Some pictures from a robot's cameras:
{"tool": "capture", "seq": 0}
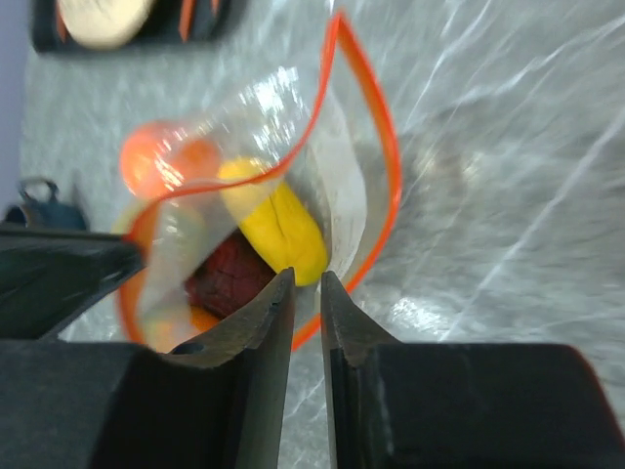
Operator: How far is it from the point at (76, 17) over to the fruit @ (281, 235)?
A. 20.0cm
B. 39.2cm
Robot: B.
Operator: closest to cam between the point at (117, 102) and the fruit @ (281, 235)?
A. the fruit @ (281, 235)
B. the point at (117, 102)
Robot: A.
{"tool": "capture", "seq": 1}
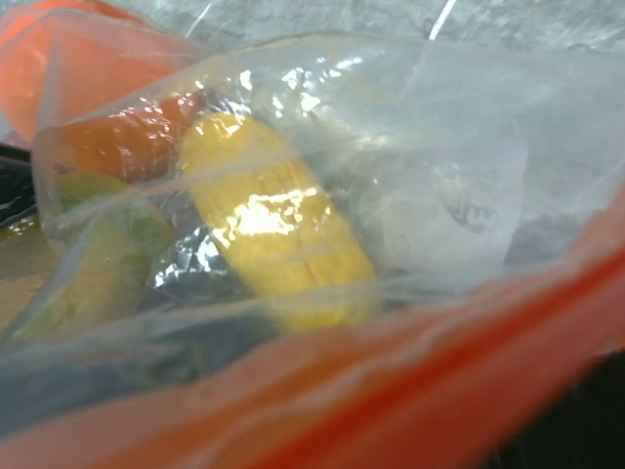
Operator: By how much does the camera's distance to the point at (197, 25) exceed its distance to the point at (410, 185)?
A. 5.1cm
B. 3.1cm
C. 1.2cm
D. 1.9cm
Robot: A.
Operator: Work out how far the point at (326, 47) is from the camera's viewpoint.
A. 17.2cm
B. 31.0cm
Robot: A.
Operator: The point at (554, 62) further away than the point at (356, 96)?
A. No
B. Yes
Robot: A.
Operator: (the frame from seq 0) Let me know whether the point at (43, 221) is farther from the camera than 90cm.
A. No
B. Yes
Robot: A.
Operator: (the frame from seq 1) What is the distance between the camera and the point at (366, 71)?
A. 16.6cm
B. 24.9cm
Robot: A.
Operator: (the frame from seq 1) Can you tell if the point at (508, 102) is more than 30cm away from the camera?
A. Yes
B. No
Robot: B.
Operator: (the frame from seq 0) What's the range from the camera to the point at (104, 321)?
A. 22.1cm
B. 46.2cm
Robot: B.
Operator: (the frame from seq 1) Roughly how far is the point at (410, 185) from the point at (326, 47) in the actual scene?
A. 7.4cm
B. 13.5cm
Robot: A.
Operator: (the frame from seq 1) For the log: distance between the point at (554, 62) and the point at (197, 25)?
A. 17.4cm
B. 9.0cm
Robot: A.
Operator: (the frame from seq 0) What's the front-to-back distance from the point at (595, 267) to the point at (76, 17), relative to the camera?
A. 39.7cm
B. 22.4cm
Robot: B.
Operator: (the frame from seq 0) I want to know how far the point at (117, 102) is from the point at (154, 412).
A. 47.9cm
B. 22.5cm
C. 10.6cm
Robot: A.
